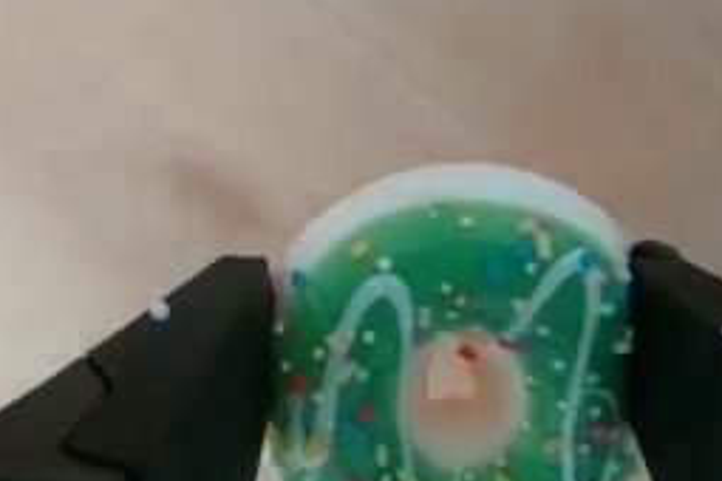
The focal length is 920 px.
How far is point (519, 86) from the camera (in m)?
0.137
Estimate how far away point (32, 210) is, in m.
0.173
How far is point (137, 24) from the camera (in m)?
0.160
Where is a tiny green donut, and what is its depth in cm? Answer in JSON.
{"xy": [454, 459], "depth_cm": 9.2}
